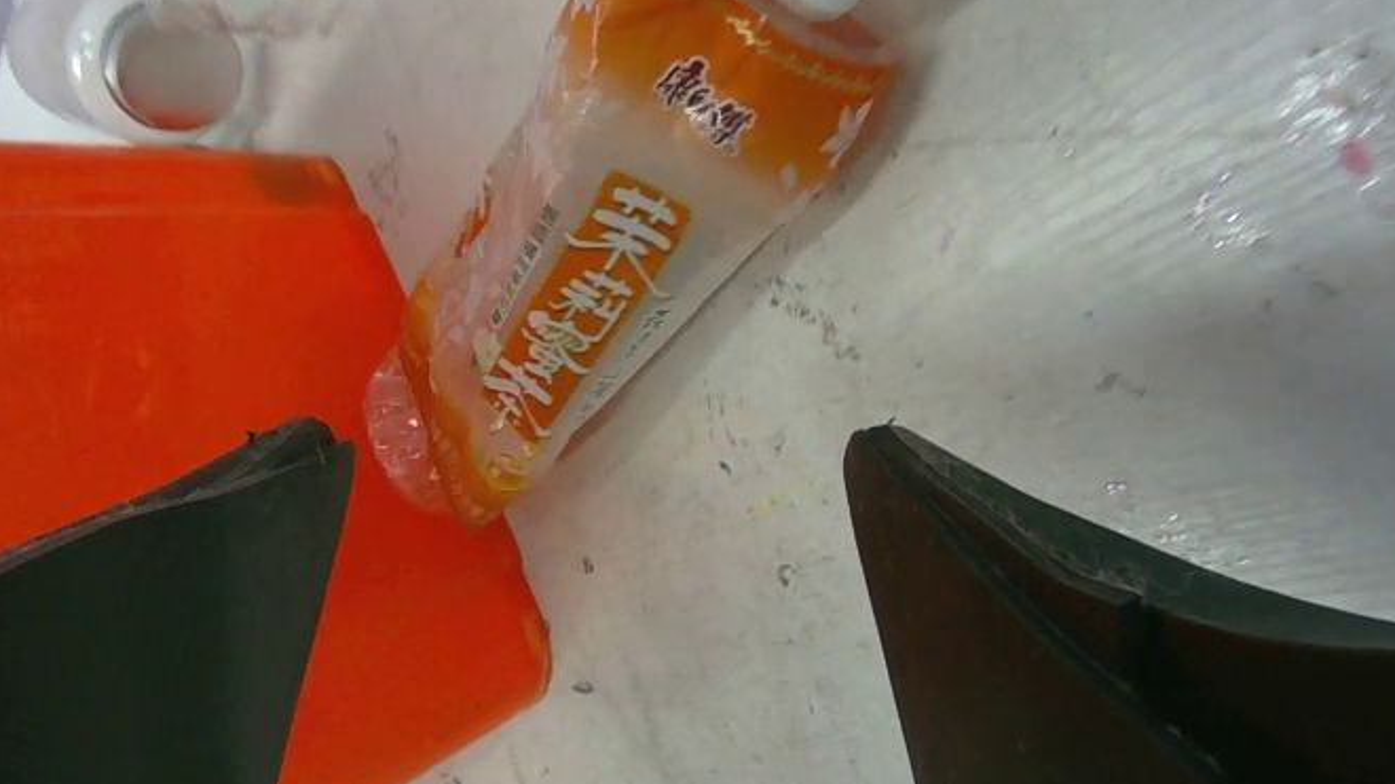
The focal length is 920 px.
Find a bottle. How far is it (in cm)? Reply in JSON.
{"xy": [715, 66], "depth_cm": 17.1}
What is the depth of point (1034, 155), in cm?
17.7
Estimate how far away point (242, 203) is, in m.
0.322
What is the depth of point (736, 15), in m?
0.167
